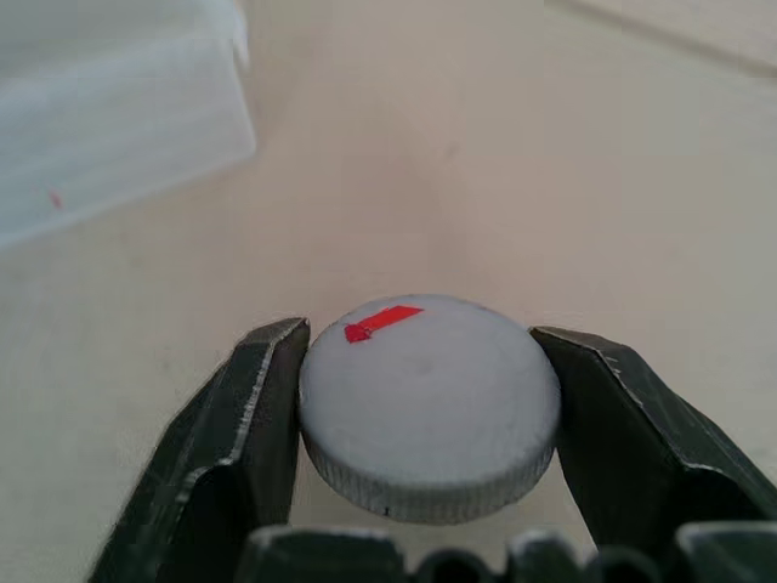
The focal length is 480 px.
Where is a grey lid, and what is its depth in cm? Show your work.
Position in the image: (430, 407)
Edge pixels: (300, 409), (559, 409)
Size in pixels = 559 - 300 = 259 px
True size ~ 4.3 cm
Depth = focal length * true size / size in pixels = 480 * 4.3 / 259 = 8.0 cm
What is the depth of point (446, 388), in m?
0.081
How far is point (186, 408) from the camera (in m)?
0.067
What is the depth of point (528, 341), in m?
0.089
